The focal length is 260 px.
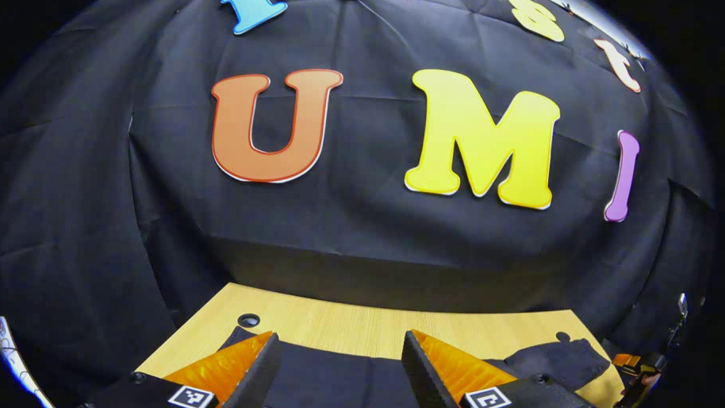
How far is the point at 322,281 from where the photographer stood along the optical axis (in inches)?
22.87

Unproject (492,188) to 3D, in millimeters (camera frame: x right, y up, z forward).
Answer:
(274, 45, 485)

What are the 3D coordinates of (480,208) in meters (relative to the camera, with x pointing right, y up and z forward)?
(0.249, -0.004, 0.497)

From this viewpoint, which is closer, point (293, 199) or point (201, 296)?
point (293, 199)

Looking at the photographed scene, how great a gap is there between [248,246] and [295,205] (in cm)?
17.0

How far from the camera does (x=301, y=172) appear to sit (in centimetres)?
51.8

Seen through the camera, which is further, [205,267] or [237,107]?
[205,267]

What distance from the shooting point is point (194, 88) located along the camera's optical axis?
489 millimetres

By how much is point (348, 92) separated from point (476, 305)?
0.665 meters

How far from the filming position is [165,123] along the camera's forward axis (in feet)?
1.600

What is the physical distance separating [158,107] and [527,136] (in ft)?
2.952

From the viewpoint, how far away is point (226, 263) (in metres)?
0.596

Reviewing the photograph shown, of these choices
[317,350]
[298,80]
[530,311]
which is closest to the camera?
[317,350]

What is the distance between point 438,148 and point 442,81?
0.557ft

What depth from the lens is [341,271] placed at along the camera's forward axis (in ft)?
1.833

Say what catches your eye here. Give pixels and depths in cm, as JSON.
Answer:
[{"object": "bench", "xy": [358, 326], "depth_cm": 52.8}, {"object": "jeans", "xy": [335, 389], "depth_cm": 31.9}]

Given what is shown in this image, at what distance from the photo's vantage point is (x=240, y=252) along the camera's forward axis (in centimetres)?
56.7

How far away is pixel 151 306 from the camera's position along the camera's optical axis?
1.732ft
